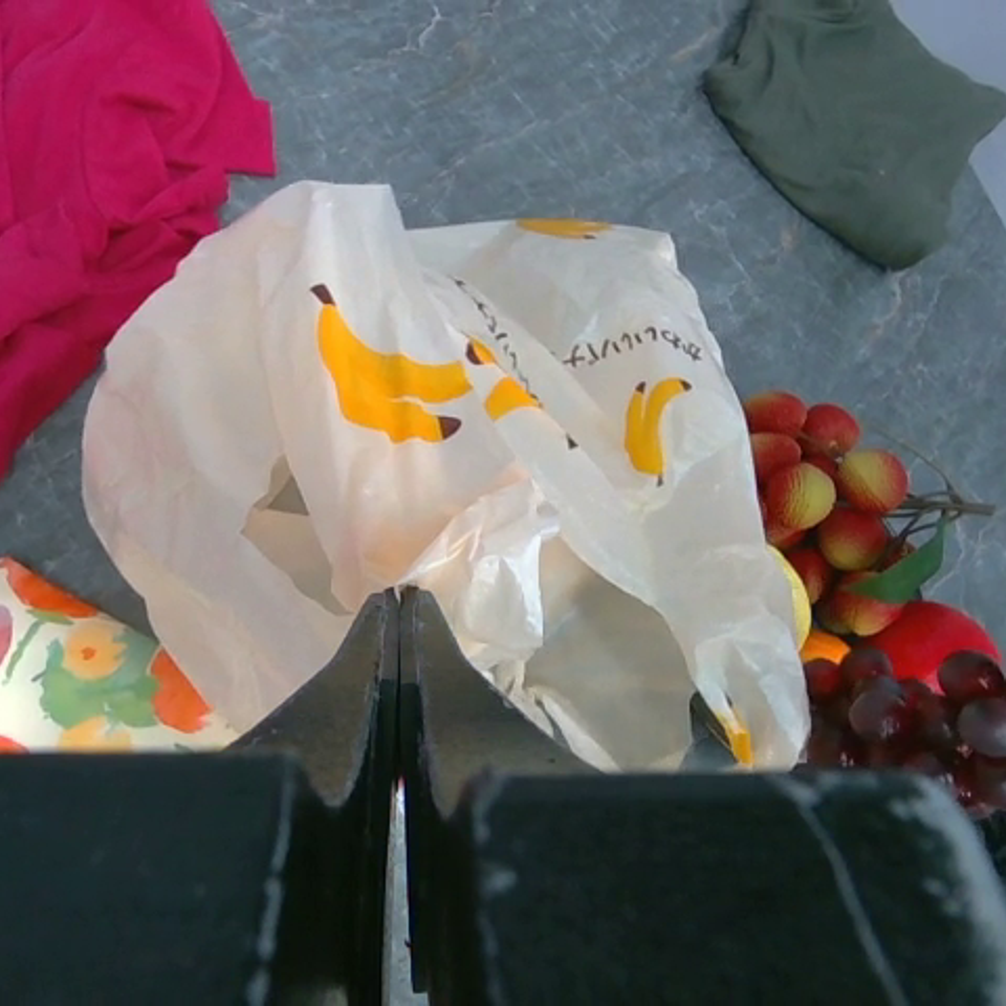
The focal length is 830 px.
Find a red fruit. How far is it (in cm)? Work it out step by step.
Pixel: (870, 476)
Endpoints: (837, 480), (908, 480)
Apparent size = 908 - 837 = 71 px
True size: about 4.0 cm
Distance from the camera = focal length * true size / apparent size = 830 * 4.0 / 71 = 46.8 cm
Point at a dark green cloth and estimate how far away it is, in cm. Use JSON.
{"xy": [856, 124], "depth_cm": 65.0}
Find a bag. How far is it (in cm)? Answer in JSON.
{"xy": [478, 413], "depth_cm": 19.2}
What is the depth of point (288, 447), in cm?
18.8
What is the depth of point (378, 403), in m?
0.19
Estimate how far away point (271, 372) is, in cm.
19.5
